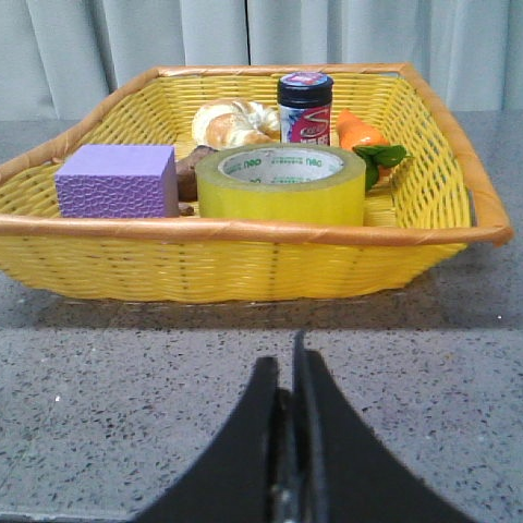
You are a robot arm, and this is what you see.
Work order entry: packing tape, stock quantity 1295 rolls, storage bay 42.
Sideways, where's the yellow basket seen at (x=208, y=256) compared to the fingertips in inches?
left 1.5 inches

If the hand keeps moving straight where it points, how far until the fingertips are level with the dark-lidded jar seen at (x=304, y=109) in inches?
14.5 inches

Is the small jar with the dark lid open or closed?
Closed

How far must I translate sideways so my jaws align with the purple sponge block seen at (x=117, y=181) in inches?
left 3.8 inches

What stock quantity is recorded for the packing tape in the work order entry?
1295 rolls

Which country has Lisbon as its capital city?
Portugal

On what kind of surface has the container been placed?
It rests on a grey, speckled surface.

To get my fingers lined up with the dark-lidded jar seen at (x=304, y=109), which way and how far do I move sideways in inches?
right 0.6 inches

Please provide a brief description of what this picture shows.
A yellow woven basket with a brown rim holds a purple block, a roll of tape, a small jar and several other items, with a dark gripper in the foreground.

